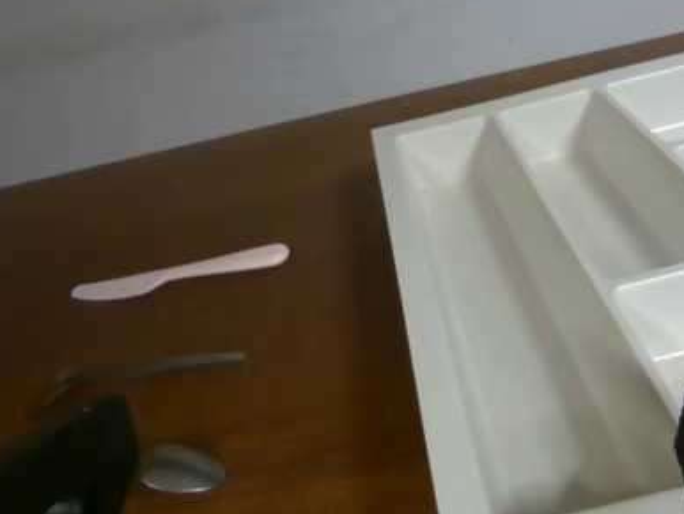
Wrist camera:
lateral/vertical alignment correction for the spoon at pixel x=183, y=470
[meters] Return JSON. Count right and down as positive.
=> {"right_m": -0.111, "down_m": 0.163}
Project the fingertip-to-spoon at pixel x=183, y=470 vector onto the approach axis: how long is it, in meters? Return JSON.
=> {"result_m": 0.125}
